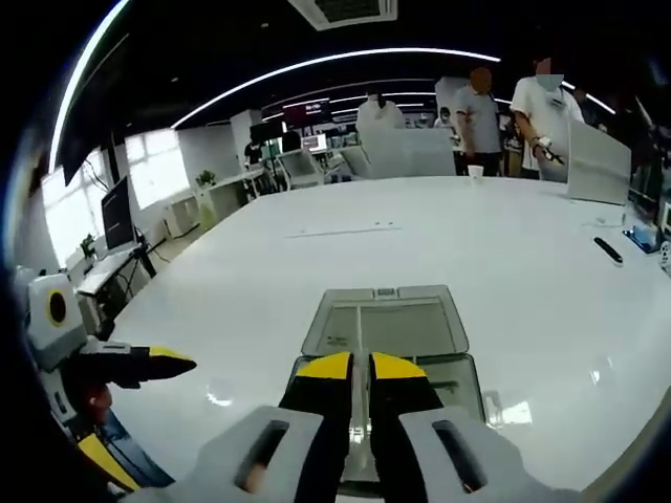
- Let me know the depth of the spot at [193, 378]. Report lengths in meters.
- around 0.210 m
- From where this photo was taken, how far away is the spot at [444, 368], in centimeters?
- around 17.7 cm
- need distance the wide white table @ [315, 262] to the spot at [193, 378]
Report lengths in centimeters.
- around 31.2 cm
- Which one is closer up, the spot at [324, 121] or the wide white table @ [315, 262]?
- the wide white table @ [315, 262]
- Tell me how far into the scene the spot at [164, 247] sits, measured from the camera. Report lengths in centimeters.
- around 324.9 cm
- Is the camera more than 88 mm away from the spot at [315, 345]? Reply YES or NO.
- YES
